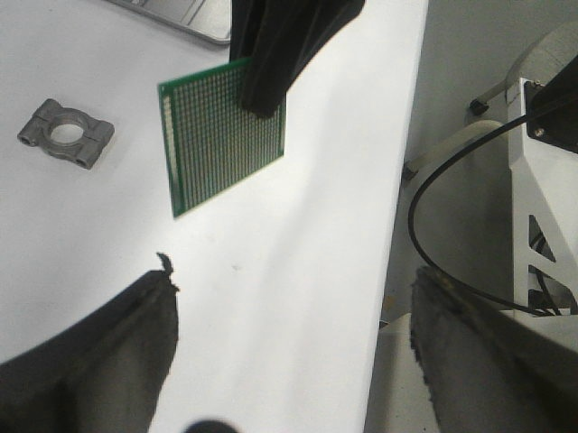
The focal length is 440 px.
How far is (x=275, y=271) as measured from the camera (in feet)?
1.06

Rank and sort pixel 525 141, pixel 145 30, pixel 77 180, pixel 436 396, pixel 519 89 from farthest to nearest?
pixel 519 89 > pixel 525 141 > pixel 145 30 > pixel 77 180 > pixel 436 396

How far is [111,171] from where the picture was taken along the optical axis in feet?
1.07

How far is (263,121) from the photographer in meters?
0.21

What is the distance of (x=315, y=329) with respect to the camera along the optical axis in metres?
0.31

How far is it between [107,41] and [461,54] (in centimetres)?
168.2

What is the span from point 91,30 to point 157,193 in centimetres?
17.0

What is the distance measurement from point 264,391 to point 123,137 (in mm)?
213

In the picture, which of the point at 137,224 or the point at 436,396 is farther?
the point at 137,224

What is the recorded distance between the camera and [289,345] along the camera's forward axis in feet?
0.98

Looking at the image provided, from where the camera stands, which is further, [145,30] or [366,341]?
[145,30]

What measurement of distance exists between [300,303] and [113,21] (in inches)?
11.68

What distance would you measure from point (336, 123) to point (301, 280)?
157 millimetres

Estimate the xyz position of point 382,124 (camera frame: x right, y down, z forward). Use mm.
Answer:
(88, -69, 421)

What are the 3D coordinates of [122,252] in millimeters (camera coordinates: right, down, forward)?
(-113, 38, 301)

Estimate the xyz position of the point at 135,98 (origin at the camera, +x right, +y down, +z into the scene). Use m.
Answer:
(-0.126, -0.080, 0.364)

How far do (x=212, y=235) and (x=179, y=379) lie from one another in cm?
9.8

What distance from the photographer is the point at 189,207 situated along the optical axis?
0.19 meters

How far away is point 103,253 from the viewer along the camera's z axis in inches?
11.75

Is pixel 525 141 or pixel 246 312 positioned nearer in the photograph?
pixel 246 312

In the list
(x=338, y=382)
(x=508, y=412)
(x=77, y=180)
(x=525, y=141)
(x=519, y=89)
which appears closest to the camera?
(x=508, y=412)

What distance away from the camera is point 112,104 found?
0.36 metres

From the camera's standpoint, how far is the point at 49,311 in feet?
0.90
